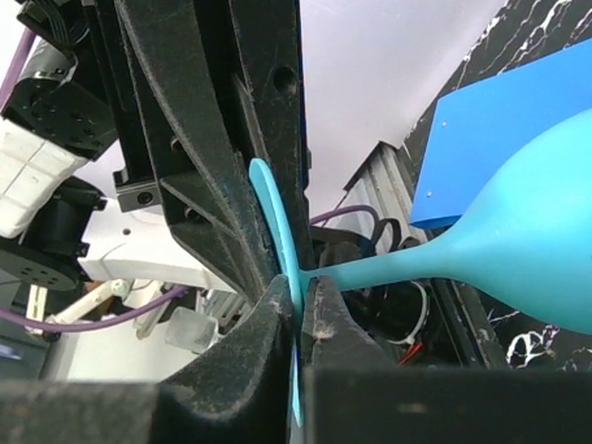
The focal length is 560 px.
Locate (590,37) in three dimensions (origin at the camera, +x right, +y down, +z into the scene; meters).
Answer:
(0.270, -0.170, 0.496)

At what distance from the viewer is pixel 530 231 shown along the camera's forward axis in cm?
15.1

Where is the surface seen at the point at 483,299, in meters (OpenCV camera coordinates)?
(0.169, 0.069, 0.496)

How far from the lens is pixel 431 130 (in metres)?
0.639

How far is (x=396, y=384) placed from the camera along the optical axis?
0.033m

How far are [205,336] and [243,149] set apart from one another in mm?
929

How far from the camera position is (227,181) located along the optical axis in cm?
17.1

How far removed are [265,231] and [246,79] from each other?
0.048 metres

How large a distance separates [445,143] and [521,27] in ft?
0.495

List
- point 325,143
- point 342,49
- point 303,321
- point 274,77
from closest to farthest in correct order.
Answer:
point 303,321
point 274,77
point 342,49
point 325,143

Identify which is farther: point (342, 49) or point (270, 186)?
point (342, 49)

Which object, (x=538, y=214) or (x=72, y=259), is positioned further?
(x=72, y=259)

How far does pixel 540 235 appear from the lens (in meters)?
0.149

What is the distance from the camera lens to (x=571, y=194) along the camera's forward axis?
0.484 feet

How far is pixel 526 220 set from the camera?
152mm

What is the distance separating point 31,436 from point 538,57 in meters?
0.607

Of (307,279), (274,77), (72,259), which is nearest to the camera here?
(307,279)

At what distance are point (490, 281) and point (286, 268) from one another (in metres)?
0.061

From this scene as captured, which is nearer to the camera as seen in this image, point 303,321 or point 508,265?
point 303,321

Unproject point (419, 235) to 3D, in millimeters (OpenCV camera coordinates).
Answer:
(141, 15, 628)

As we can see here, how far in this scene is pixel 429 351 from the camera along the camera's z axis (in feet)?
1.744

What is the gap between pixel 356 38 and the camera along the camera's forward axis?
694 mm

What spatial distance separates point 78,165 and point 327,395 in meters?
0.349
